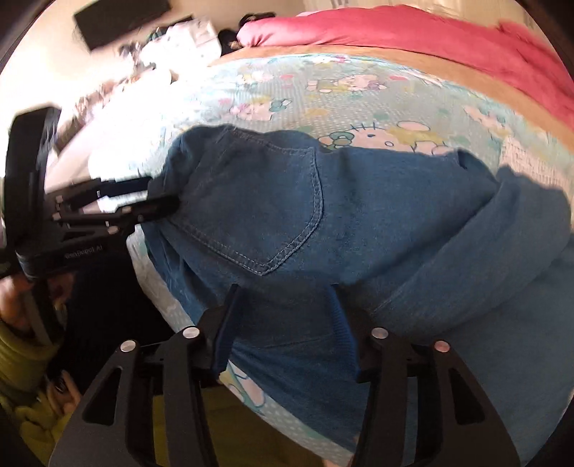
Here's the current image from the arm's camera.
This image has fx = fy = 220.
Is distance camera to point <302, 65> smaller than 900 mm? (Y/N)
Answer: Y
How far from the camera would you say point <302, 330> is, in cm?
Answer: The camera is 11.1 cm from point <302, 330>.
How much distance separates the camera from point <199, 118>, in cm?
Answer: Somewhere near 33.9 cm.
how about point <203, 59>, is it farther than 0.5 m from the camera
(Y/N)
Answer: Y
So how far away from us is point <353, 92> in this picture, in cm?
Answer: Looks like 25.9 cm.
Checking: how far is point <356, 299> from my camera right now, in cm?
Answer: About 10.8 cm.
